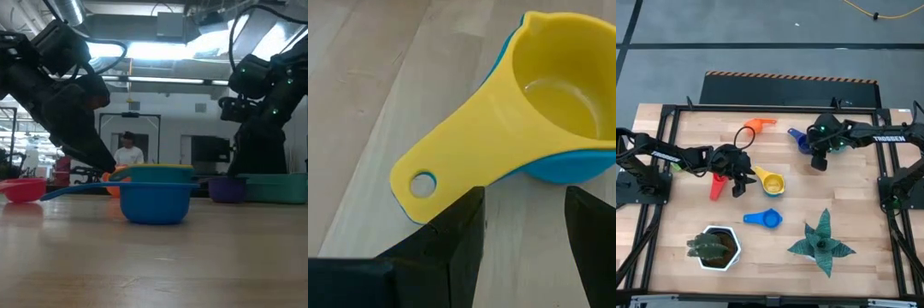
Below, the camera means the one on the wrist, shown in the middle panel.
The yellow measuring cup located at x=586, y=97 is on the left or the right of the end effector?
Right, judging by the image.
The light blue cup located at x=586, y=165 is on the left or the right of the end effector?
Right, judging by the image.
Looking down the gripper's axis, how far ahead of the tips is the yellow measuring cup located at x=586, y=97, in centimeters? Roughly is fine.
I'd say 9cm.
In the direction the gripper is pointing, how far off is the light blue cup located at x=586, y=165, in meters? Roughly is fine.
0.03m along the approach axis.
